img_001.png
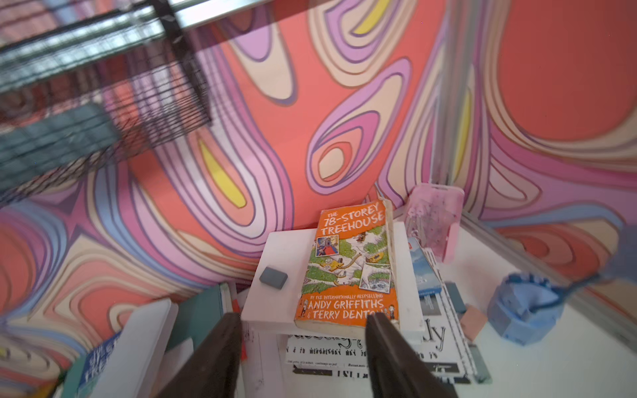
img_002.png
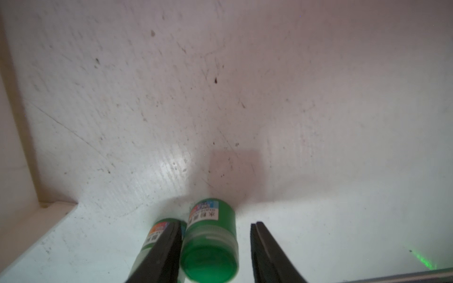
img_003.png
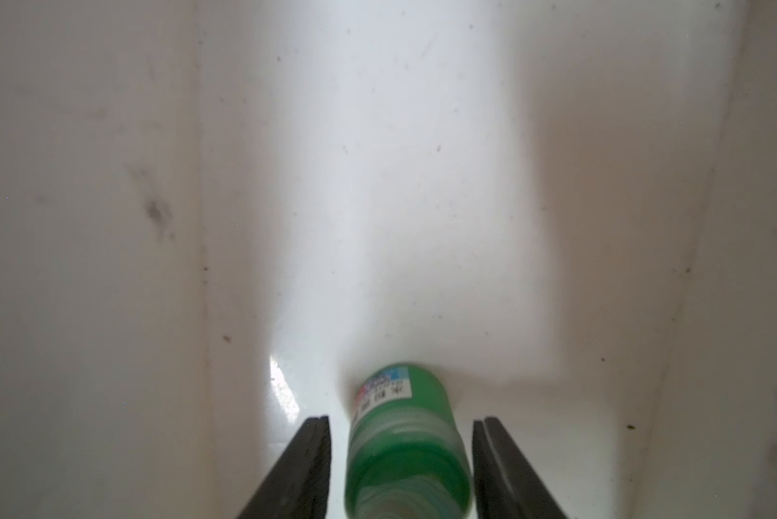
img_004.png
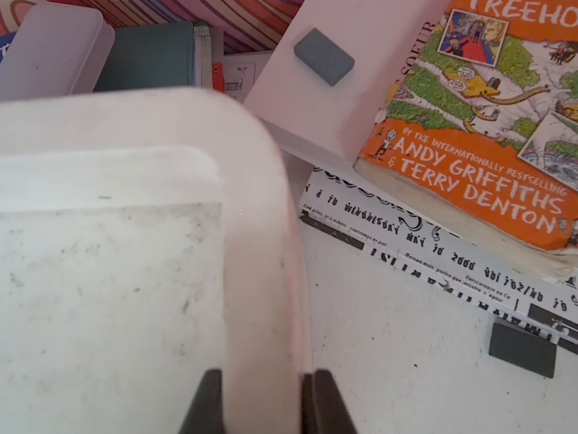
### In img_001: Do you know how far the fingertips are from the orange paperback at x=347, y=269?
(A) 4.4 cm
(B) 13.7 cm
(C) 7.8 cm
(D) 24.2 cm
D

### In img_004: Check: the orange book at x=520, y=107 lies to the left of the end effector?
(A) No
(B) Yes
A

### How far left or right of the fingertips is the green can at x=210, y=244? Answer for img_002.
0.5 cm to the left

